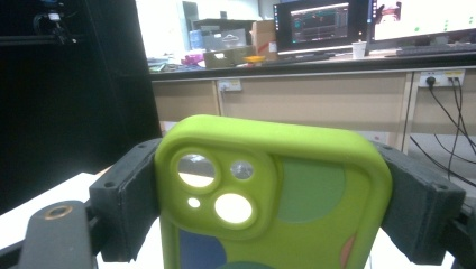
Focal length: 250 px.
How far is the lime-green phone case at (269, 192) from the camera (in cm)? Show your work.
Actual size ≈ 7.6 cm
Edges: (158, 192), (390, 192)
Size in pixels = 390 - 158 = 232 px
Distance = focal length · actual size / size in pixels = 250 · 7.6 / 232 = 8.2 cm
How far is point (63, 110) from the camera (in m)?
1.27
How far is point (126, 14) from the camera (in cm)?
130.4
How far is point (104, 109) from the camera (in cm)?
148.7
